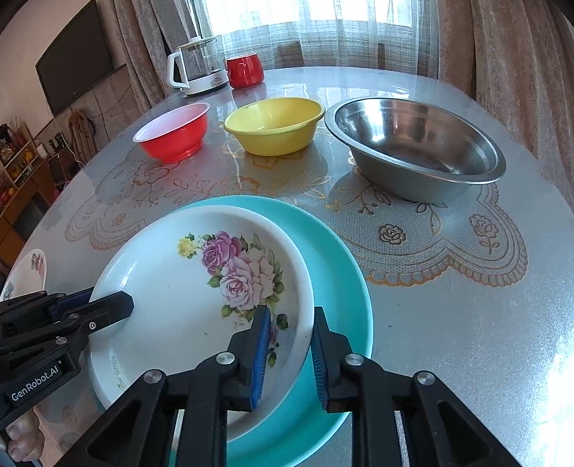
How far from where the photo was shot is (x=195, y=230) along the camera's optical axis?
167 mm

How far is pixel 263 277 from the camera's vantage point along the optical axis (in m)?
0.144

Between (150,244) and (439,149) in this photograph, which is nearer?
(150,244)

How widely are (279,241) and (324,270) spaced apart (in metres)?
0.036

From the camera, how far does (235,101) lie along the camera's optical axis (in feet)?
1.475

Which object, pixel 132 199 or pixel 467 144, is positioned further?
pixel 132 199

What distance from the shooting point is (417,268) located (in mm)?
148

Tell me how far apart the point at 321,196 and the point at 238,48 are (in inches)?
40.97

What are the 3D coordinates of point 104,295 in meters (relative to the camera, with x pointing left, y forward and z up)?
(0.130, 0.130, -0.041)

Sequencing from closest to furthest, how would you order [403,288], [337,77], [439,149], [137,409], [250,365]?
1. [137,409]
2. [250,365]
3. [403,288]
4. [439,149]
5. [337,77]

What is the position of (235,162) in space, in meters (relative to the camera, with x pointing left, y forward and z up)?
(0.059, 0.265, 0.082)

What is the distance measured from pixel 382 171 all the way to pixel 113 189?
353 mm

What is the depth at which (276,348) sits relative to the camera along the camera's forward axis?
0.116 meters

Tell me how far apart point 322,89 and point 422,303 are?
463mm

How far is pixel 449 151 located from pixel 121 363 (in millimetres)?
344

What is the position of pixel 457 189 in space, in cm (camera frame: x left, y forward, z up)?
(-13.2, 14.9, 3.7)

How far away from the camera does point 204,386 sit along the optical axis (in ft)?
0.194

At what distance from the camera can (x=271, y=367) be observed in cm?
10.9

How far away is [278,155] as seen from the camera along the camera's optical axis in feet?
0.840

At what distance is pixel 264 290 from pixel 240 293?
16 millimetres

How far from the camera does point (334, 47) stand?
2.497 ft

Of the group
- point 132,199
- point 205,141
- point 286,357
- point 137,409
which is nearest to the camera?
point 137,409

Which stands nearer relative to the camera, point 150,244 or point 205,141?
point 150,244
